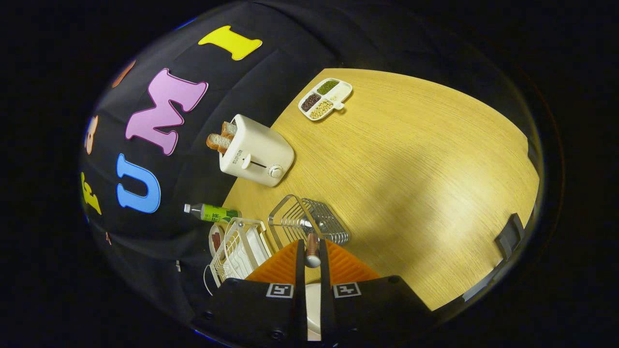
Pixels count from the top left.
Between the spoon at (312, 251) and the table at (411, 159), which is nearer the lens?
The spoon

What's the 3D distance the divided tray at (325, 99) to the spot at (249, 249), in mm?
461 mm

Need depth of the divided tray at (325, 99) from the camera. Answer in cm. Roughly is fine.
37 cm

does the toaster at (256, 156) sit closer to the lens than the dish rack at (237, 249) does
Yes

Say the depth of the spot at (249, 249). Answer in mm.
298 mm

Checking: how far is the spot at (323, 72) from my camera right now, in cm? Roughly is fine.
47 cm

